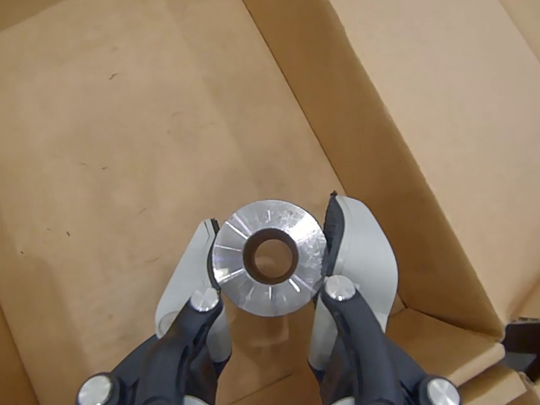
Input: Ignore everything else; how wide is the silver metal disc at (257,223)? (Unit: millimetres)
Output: 39 mm
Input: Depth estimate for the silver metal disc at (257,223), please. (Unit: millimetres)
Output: 110 mm
